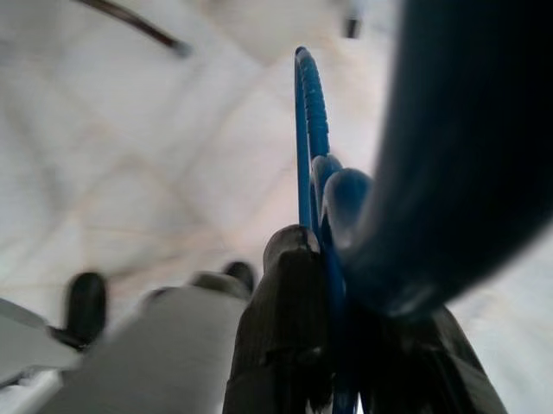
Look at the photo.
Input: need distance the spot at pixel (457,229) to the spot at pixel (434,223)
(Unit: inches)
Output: 0.2 inches
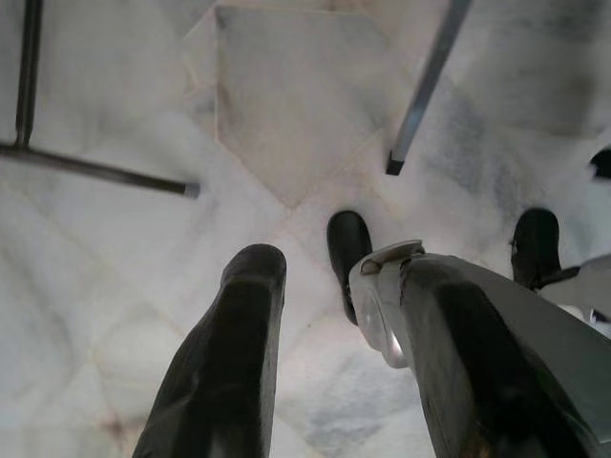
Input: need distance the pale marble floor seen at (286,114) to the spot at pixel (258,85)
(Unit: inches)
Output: 2.6 inches
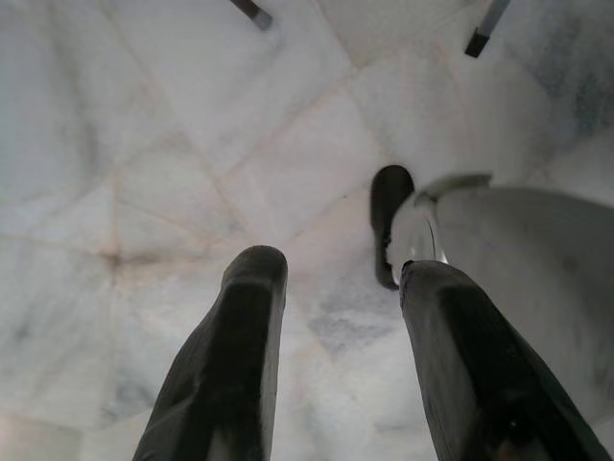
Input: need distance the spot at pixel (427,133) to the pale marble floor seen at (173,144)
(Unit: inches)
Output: 16.2 inches
